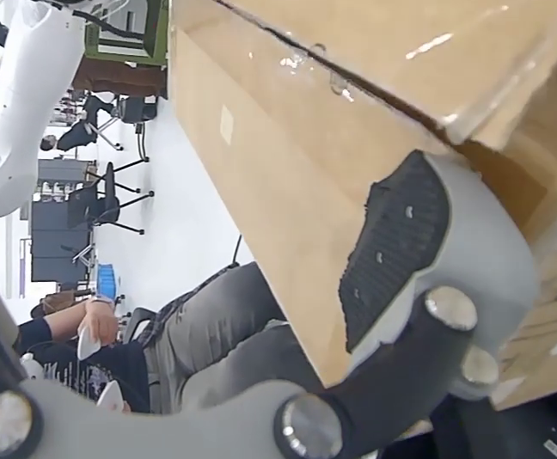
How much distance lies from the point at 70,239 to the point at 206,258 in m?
2.558

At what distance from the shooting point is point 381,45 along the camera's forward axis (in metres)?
0.109

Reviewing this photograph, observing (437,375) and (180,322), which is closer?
(437,375)

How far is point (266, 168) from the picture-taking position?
0.196 metres

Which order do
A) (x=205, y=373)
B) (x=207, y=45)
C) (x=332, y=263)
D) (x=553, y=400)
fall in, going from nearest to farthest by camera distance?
(x=332, y=263), (x=207, y=45), (x=553, y=400), (x=205, y=373)

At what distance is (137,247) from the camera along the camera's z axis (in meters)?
3.903

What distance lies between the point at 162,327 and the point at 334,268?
3.319 ft

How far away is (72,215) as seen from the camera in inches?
153.98

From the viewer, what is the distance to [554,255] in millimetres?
119

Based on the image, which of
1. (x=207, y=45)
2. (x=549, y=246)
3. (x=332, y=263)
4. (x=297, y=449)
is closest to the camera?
(x=297, y=449)

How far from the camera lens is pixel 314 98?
0.154 metres

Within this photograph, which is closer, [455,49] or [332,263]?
[455,49]

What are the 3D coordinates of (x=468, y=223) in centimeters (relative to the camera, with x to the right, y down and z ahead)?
(3.4, -0.1, 8.6)

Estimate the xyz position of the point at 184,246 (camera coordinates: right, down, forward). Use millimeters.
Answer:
(-656, 141, 2784)

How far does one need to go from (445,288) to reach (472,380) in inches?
0.59

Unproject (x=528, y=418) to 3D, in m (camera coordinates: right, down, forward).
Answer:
(0.331, 0.254, 0.684)

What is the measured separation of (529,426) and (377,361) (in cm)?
72.1

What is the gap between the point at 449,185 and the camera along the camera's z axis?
3.54 inches

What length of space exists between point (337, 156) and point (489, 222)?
68 mm

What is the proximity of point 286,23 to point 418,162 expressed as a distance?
0.081 m

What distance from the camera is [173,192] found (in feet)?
9.960

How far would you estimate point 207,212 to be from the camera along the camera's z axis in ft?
8.043

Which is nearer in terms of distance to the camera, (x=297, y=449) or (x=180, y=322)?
(x=297, y=449)
